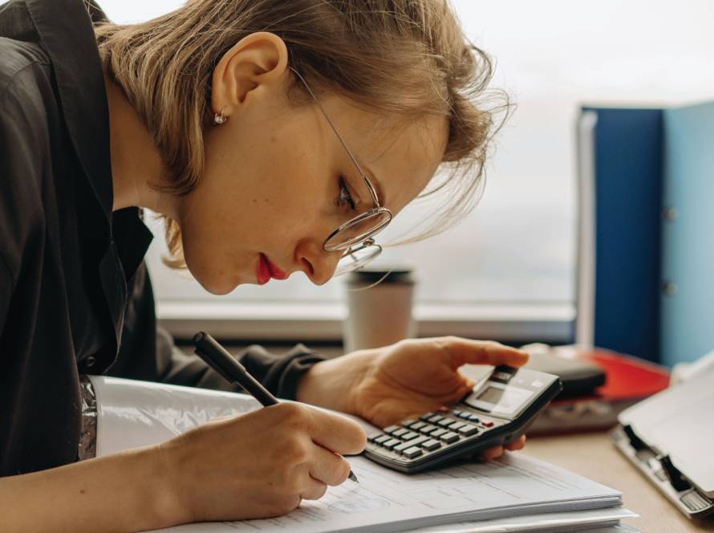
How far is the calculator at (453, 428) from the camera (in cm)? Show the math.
Edges: (380, 465), (557, 376)
True size: about 18.2 cm
Size in pixels = sqrt((557 - 380)^2 + (465 - 376)^2) = 198 px
Focal length: about 800 px
Depth = focal length * true size / size in pixels = 800 * 18.2 / 198 = 73.5 cm
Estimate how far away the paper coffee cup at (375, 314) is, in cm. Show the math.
Edges: (378, 267), (378, 347)
True size: about 11.9 cm
Size in pixels = 347 - 267 = 80 px
Depth = focal length * true size / size in pixels = 800 * 11.9 / 80 = 119.0 cm
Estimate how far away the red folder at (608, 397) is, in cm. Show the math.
Edges: (528, 435), (670, 373)
True size: about 18.9 cm
Size in pixels = sqrt((670 - 528)^2 + (435 - 373)^2) = 155 px
Depth = focal length * true size / size in pixels = 800 * 18.9 / 155 = 97.5 cm
